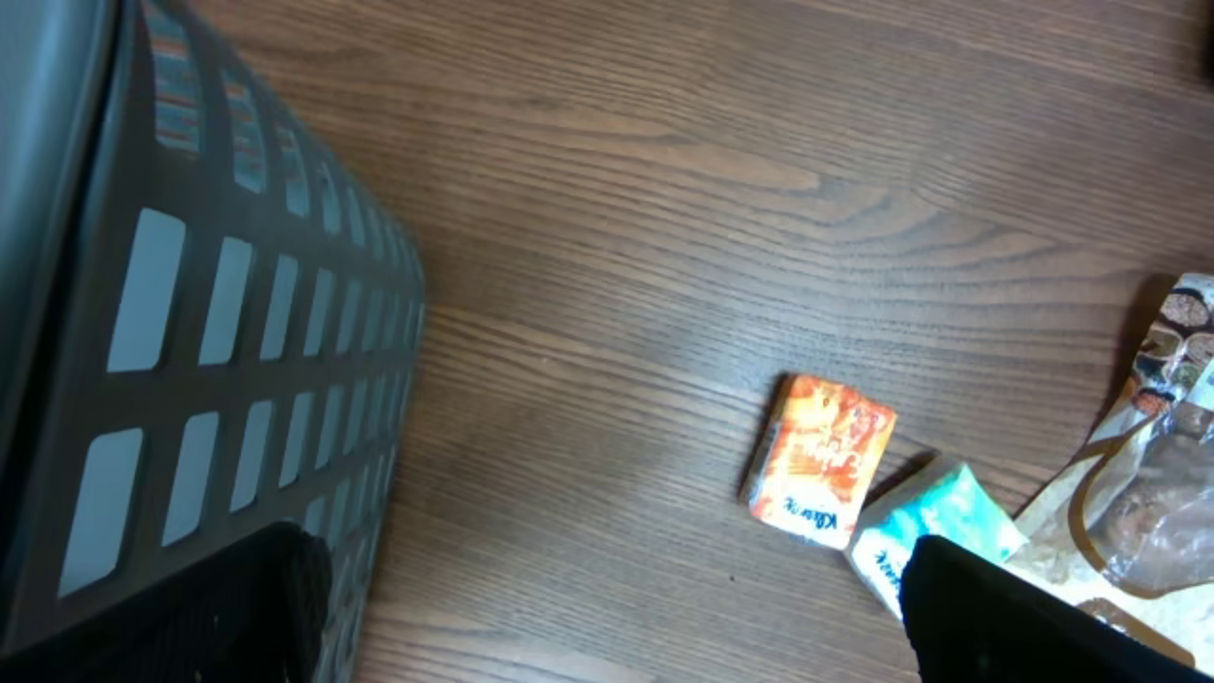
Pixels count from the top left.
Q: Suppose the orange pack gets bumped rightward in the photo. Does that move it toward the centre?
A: no
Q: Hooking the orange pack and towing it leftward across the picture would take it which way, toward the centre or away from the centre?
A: toward the centre
